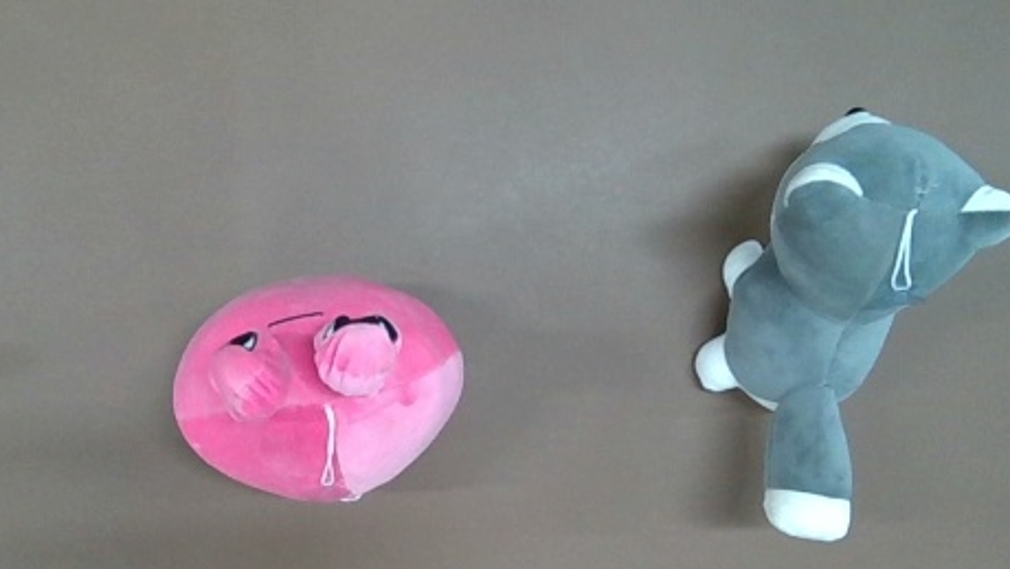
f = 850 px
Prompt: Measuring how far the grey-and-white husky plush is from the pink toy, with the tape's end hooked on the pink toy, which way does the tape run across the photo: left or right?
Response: Right

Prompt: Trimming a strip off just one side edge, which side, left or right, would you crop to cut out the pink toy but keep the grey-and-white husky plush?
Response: Left

